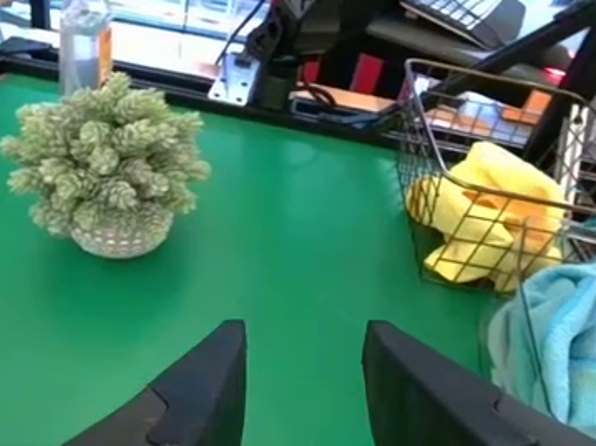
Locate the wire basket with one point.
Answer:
(435, 140)

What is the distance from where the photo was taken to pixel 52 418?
32.7 centimetres

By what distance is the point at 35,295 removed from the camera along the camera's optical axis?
15.85 inches

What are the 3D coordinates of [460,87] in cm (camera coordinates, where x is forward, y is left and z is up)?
(69.2, -19.6, 16.6)

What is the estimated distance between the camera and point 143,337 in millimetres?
396

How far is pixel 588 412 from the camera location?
31.8cm

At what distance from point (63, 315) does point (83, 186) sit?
10.4cm

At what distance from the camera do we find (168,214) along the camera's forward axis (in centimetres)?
42.9

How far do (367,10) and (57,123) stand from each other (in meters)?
0.775

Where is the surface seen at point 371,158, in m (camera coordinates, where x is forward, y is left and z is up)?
(0.709, -0.090, 0.082)

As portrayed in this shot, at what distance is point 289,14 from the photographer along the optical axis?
2.118 feet

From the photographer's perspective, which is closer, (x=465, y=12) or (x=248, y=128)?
(x=248, y=128)

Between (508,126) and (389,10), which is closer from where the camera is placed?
(508,126)

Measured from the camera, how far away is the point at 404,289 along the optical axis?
20.31 inches

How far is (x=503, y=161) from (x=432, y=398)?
0.507 metres

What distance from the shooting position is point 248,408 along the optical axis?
1.219 ft

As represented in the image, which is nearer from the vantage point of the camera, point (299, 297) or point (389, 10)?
point (299, 297)

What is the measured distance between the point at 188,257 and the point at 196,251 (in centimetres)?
1.2
